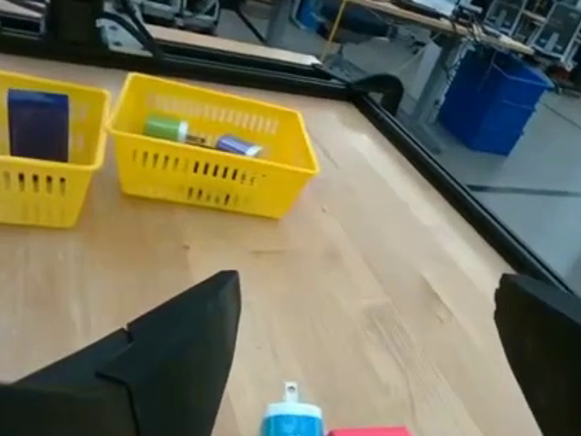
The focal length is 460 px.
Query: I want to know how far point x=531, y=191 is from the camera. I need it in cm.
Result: 278.1 cm from the camera.
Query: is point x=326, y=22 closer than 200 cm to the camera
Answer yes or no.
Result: No.
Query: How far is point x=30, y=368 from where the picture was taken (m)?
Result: About 0.228 m.
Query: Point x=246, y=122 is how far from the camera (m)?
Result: It's about 0.424 m away.
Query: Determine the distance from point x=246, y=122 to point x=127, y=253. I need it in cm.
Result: I get 17.6 cm.
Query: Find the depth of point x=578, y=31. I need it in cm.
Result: Looks like 459.3 cm.
